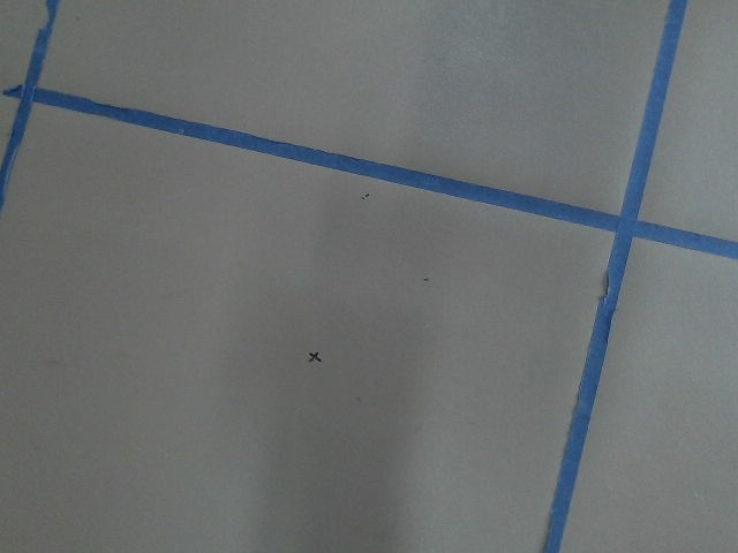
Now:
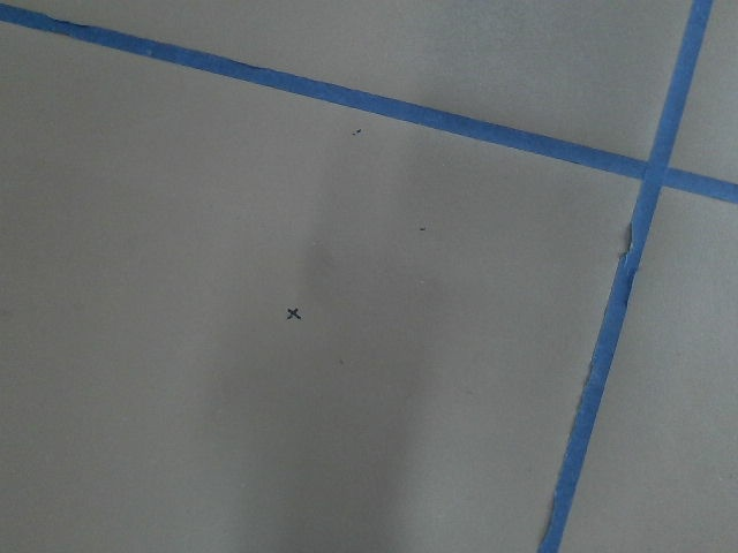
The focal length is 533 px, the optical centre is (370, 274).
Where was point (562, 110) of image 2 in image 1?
[543, 173]
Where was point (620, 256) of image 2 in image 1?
[600, 299]
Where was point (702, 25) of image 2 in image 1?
[662, 97]
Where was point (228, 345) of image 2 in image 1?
[257, 386]
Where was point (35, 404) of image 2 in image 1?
[84, 445]
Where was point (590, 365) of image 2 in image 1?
[578, 396]
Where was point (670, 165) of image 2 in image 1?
[639, 219]
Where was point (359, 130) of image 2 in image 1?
[367, 195]
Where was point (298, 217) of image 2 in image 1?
[316, 271]
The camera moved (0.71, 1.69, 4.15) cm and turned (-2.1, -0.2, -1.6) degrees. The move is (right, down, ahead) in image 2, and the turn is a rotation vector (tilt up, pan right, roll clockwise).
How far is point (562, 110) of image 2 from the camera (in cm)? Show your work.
In image 1: (543, 173)
Lens distortion: small
With the camera's turn undone = (543, 173) rotated by (2.1, 0.2, 1.6) degrees = (549, 157)
Shift in y = 157 - 110 = 47 px
Pixels from centre = 157 - 274 = -117 px
Depth = (focal length * move down - pixels from centre * move ahead) / shift = (533 * 1.69 - (-117) * 4.15) / 47 = (900.77 - (-485.55)) / 47 = 1386.32 / 47 = 29.5 cm
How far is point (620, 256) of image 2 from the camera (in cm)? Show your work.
In image 1: (600, 299)
Lens distortion: small
With the camera's turn undone = (600, 299) rotated by (2.1, 0.2, 1.6) degrees = (601, 286)
Shift in y = 286 - 256 = 30 px
Pixels from centre = 286 - 274 = 12 px
Depth = (focal length * move down - pixels from centre * move ahead) / shift = (533 * 1.69 - 12 * 4.15) / 30 = (900.77 - 49.8) / 30 = 850.97 / 30 = 28.4 cm
